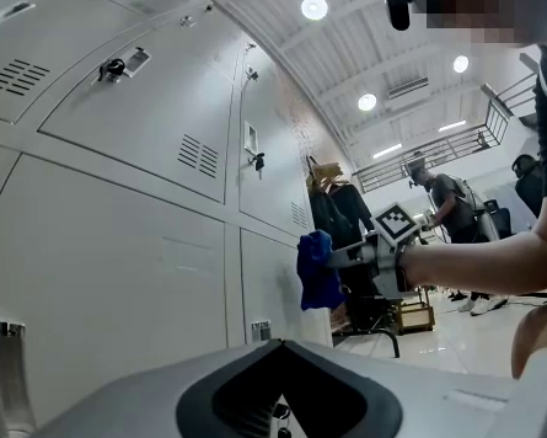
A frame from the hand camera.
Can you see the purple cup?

nope

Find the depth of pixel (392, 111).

388.4 cm

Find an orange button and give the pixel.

not in view

